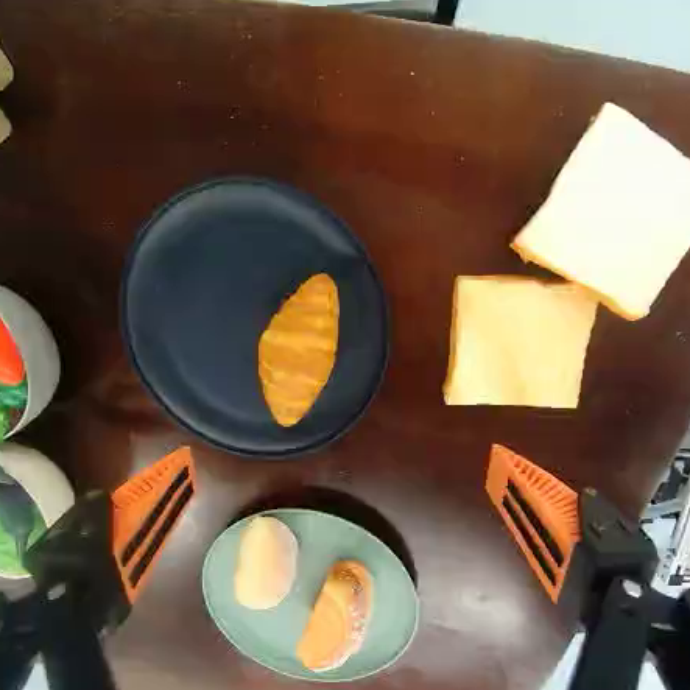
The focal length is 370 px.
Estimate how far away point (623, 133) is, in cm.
25.2
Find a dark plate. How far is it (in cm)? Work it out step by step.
Pixel: (197, 327)
Endpoints: (254, 179), (254, 454)
Size in pixels = 454 - 179 = 275 px
Real size: about 25.4 cm
Distance = focal length * real size / size in pixels = 370 * 25.4 / 275 = 34.2 cm
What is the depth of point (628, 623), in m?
0.09
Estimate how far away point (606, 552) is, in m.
0.11
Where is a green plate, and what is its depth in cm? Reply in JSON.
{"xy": [376, 645], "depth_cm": 44.8}
